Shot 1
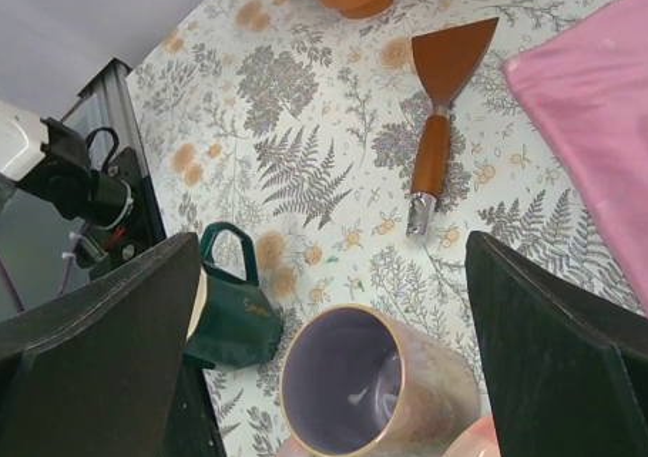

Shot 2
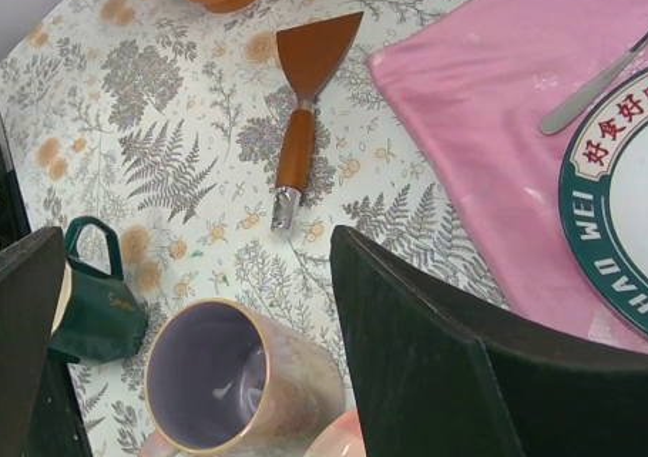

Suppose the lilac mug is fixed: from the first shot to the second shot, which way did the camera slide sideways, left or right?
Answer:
right
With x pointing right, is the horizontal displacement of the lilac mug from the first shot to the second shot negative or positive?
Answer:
negative
